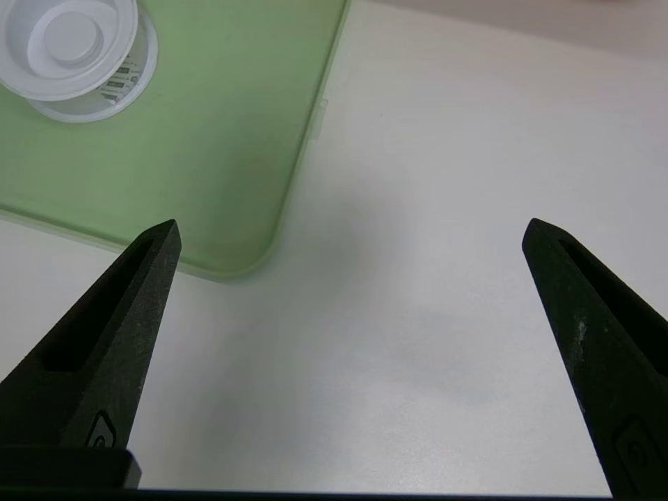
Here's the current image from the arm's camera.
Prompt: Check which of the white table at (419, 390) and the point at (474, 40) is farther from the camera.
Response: point at (474, 40)

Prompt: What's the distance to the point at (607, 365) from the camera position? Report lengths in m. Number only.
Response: 0.09

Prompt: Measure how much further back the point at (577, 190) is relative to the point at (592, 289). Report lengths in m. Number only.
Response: 0.22

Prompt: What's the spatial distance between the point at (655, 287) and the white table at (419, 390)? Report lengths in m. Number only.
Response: 0.17

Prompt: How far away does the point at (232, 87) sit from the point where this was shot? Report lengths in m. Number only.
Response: 0.32

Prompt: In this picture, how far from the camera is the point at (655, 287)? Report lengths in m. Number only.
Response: 0.30

